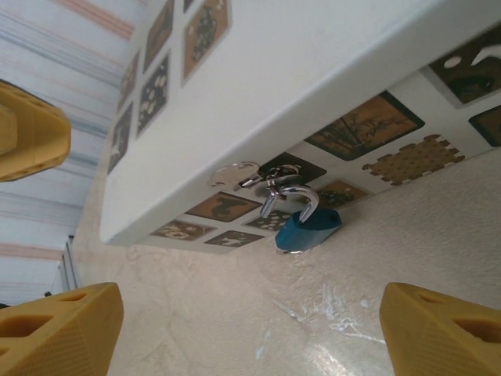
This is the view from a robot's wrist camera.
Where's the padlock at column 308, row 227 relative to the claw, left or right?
right
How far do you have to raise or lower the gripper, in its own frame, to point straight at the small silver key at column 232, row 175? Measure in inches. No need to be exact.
up: 1
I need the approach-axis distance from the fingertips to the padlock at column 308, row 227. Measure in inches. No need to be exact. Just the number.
2
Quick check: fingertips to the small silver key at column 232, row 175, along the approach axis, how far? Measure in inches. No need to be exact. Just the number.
1
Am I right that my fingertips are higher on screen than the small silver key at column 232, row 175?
no
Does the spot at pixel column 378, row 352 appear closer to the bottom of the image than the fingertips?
yes
